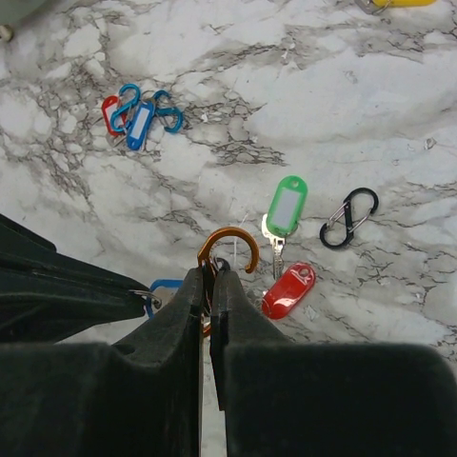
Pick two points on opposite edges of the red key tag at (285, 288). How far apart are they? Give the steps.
True size ≈ 2.1 cm
Edge pixels: (278, 281), (299, 300)
Size in pixels = √((299 − 278)² + (300 − 281)²) = 28 px
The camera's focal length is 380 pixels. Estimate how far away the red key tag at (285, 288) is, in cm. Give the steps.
Distance from the camera = focal length × true size ÷ size in pixels = 380 × 2.1 ÷ 28 = 28.5 cm
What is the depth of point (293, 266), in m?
0.283
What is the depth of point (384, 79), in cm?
27.7
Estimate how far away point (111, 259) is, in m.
0.359
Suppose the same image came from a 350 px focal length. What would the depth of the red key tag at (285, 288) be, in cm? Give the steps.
Distance from the camera = focal length × true size ÷ size in pixels = 350 × 2.1 ÷ 28 = 26.2 cm
